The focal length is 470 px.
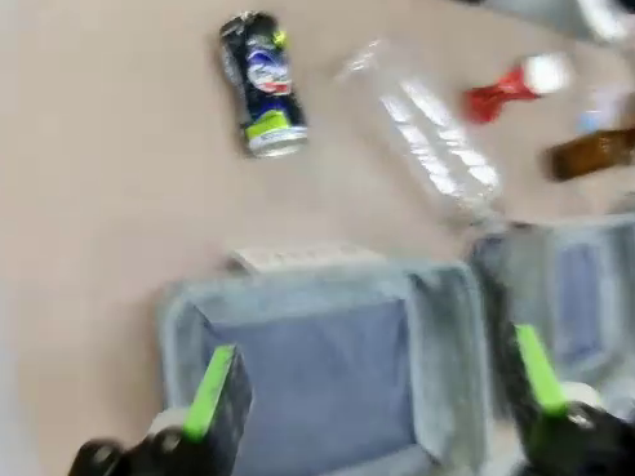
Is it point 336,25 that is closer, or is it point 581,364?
point 336,25

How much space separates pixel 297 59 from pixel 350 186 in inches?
5.83

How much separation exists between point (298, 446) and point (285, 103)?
309 millimetres

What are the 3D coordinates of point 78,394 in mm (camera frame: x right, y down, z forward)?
(-194, 130, 334)

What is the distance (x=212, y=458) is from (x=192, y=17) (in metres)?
0.448

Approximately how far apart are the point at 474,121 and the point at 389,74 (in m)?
0.138

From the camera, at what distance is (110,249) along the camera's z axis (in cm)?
36.6

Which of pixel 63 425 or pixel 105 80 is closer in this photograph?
pixel 63 425

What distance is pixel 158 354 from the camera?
1.210 feet

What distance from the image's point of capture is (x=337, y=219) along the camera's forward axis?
46.4 centimetres

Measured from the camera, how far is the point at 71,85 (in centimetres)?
36.8

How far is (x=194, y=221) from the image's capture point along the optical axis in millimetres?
402

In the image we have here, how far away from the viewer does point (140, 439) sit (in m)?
0.349

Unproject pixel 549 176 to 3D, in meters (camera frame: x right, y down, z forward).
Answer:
(0.347, -0.090, 0.638)

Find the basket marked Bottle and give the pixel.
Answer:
[312,285]

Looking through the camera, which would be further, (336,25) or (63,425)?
(336,25)

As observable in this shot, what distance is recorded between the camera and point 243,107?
0.419 m

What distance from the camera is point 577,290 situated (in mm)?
601
